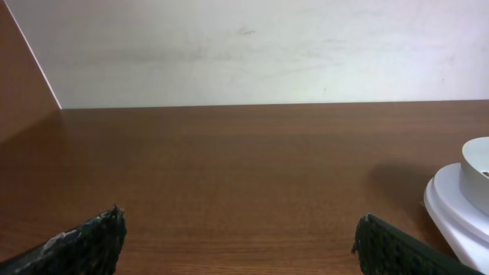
> Forward gap along the tool axis between gripper tips and the white scale @ <461, 221> (inches)? Tell me briefly.
Still 4.6 in.
> The gripper tips — how far from the bowl @ <474, 182> (inches)? Tell me briefly.
Around 10.8 in to the bowl @ <474, 182>.
> Sideways move to line up with the white scale @ <461, 221>, please. I need it in inches. Tell me briefly.
Around 8.7 in right.
